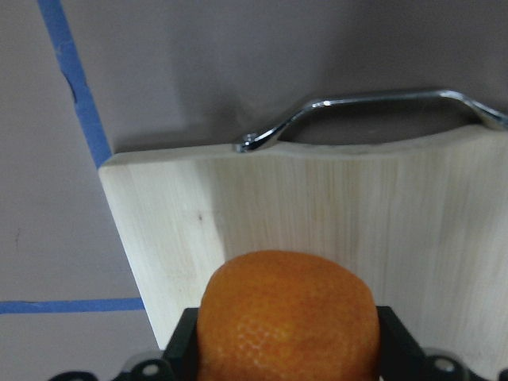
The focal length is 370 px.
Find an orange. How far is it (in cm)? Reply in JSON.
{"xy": [284, 315], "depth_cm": 12.3}
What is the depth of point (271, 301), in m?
0.128
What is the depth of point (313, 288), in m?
0.131
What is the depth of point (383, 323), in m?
0.137
